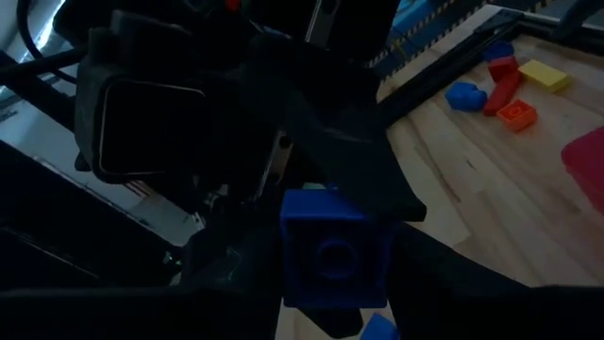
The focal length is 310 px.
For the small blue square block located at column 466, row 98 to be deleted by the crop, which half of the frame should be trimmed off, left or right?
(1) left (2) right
2
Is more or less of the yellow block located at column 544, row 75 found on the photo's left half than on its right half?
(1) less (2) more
1
